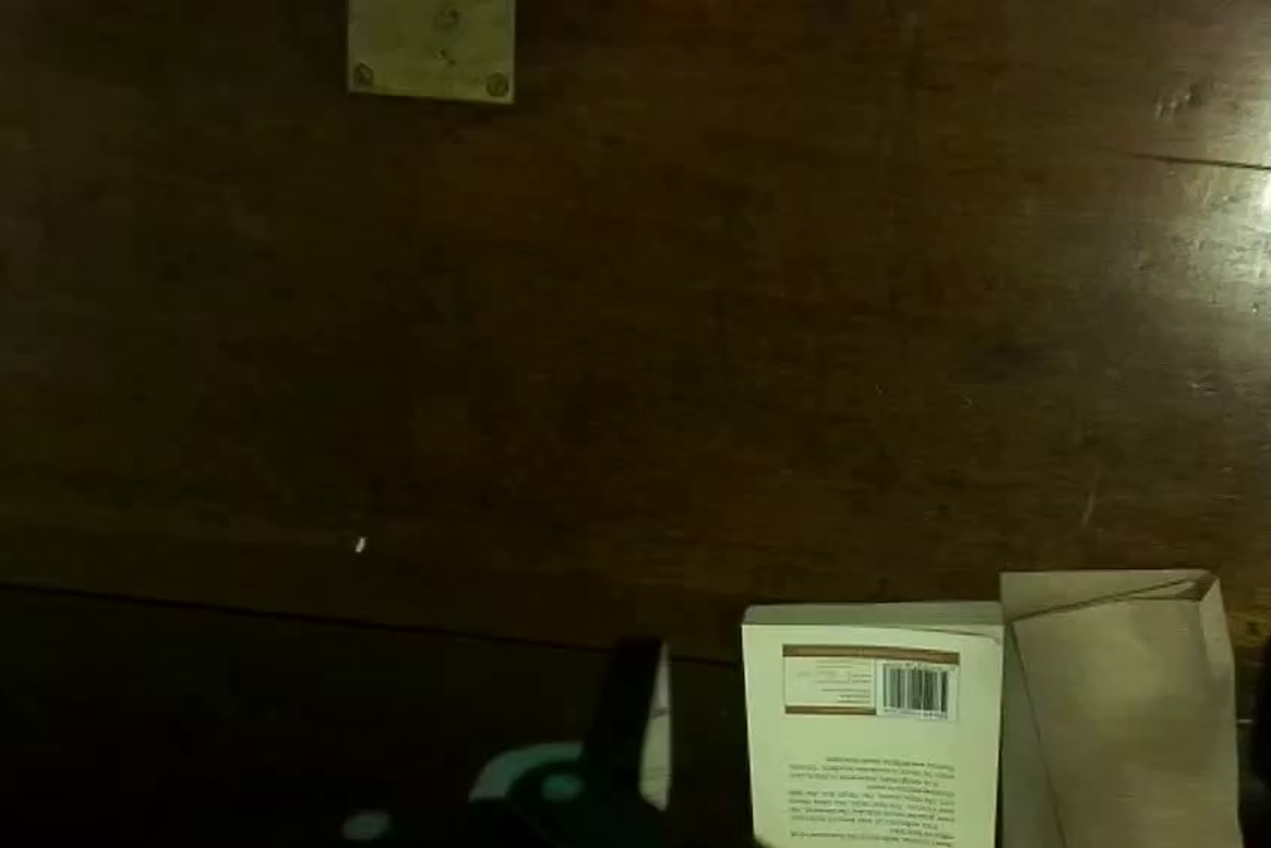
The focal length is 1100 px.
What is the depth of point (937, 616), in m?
0.539
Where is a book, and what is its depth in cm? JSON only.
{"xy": [878, 748], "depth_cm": 54.7}
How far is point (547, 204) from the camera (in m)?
0.501
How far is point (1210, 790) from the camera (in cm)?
55.5
